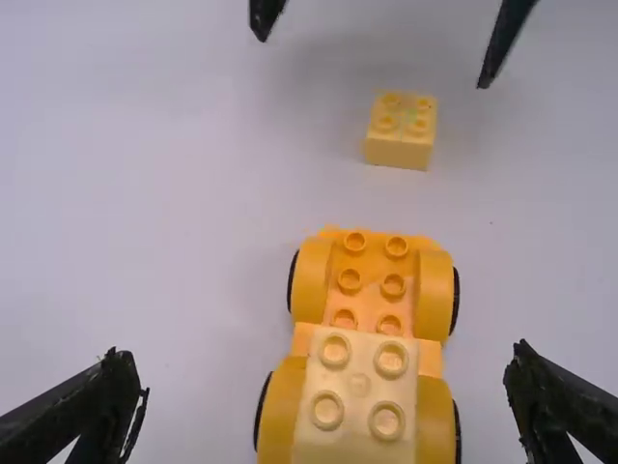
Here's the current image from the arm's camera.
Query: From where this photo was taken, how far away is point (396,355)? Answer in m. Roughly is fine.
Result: I'd estimate 0.11 m.
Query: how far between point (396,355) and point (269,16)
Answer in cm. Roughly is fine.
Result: ~15 cm
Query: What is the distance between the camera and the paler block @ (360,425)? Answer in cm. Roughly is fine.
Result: Looks like 10 cm.
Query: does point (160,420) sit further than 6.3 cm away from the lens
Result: yes
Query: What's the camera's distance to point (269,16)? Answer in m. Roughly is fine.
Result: Approximately 0.17 m.
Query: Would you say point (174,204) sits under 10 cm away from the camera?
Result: no
